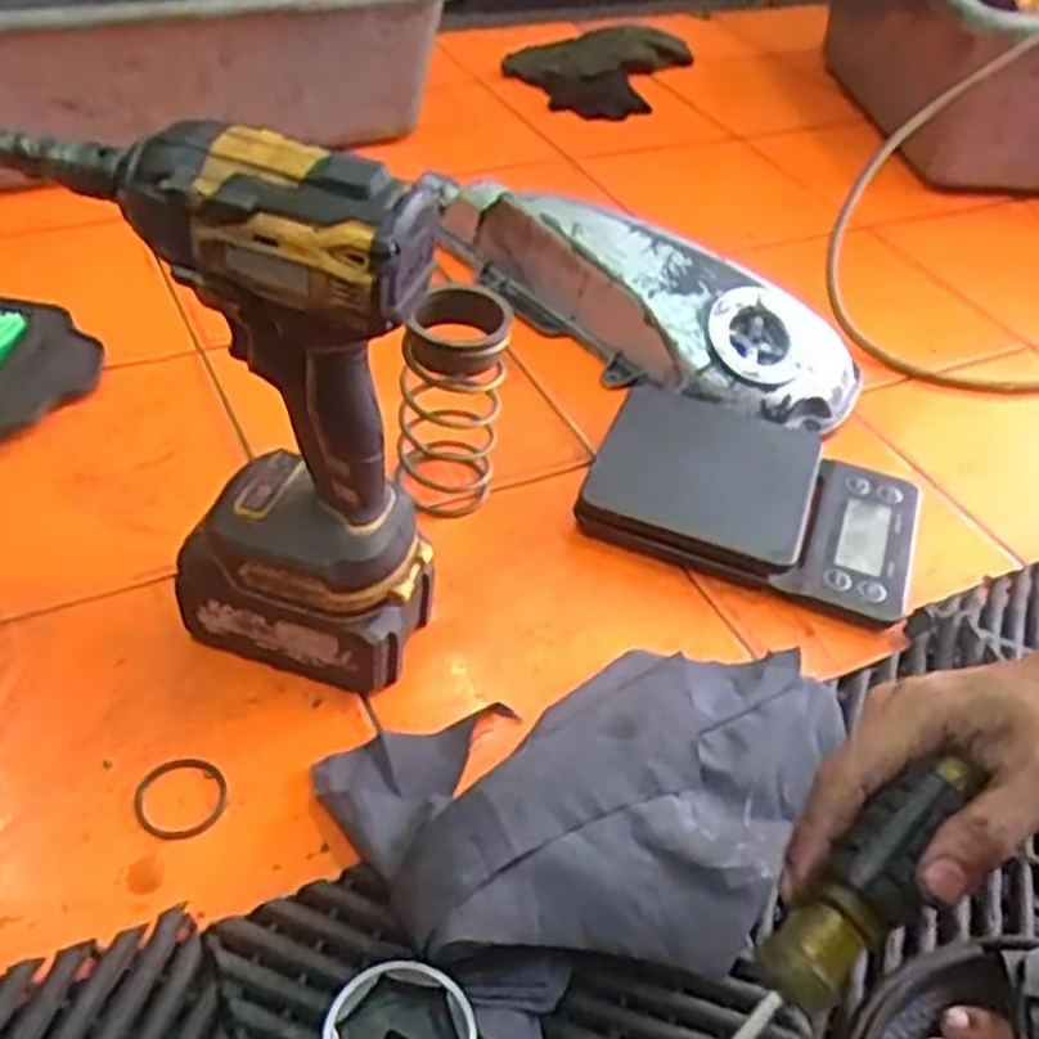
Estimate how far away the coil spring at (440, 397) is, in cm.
58.2
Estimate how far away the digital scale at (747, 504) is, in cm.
62.7
